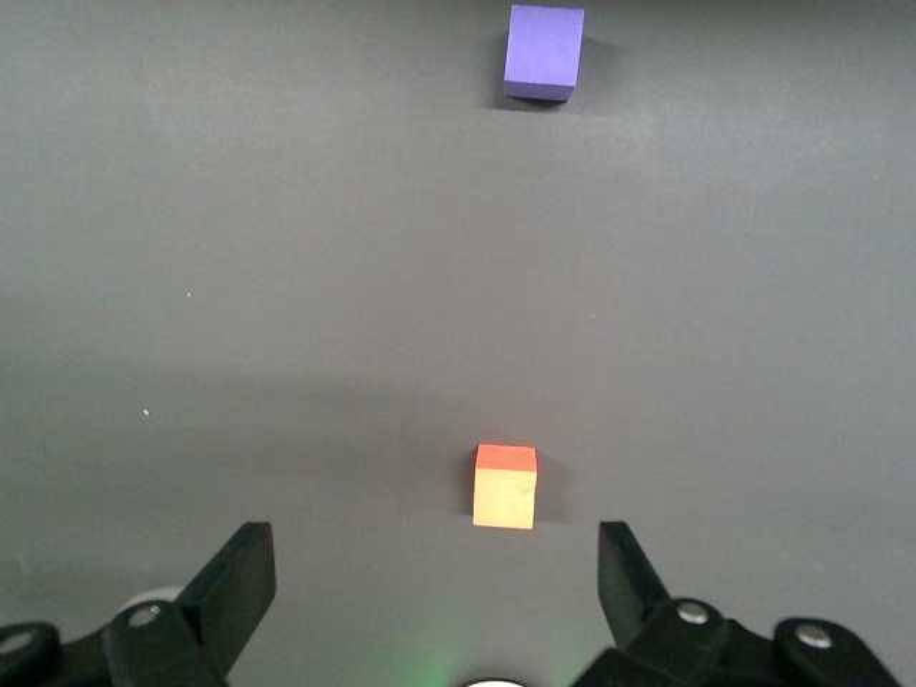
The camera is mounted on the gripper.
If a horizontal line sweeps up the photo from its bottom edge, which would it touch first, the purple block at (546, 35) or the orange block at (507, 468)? the orange block
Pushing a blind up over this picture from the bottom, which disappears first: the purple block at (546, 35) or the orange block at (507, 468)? the orange block
